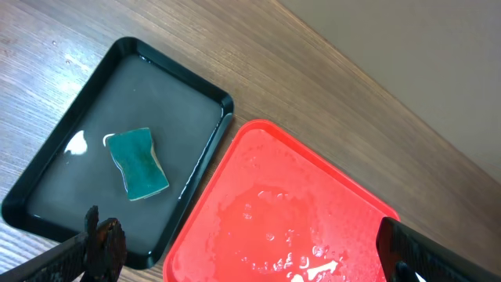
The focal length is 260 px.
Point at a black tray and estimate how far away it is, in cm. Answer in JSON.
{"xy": [142, 92], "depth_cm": 37.6}
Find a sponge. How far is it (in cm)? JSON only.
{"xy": [131, 143], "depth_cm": 33.6}
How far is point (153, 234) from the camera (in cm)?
35.9
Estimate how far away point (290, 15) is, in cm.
50.1
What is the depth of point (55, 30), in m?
0.350
